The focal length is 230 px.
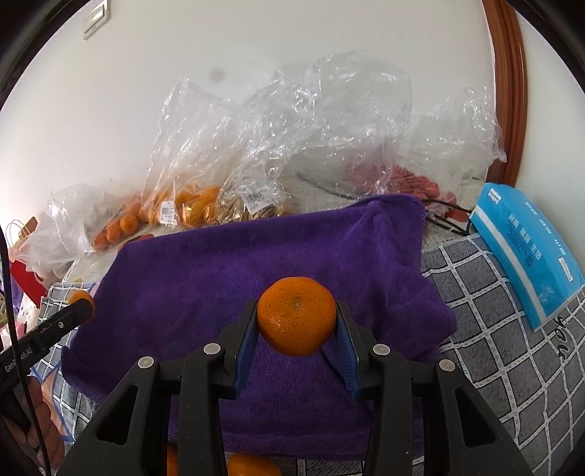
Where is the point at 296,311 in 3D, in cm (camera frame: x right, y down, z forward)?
(0.0, 2.8, 10.0)

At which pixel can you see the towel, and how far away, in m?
(205, 278), 0.223 m

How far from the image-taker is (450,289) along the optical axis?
168mm

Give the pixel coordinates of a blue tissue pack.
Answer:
(527, 253)

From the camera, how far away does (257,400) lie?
0.421ft

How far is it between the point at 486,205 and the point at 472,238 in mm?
40

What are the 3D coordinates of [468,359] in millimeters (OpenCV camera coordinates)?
(130, 83, 119)

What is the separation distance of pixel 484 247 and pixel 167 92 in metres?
0.506

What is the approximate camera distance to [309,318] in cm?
9.8

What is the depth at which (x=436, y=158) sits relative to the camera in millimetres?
260

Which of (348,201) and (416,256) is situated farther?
(348,201)

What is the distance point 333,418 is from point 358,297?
10.0cm

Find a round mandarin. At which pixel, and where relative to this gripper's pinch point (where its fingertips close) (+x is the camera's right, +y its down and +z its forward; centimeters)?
[296, 316], offset (-0.1, -0.7, -3.1)

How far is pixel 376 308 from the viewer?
0.541ft

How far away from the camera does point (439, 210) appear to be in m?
0.233

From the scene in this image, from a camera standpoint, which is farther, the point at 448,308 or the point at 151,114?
the point at 151,114

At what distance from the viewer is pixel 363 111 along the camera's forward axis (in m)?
0.171

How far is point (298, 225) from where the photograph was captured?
22.9 cm

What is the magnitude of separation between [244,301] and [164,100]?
364 mm
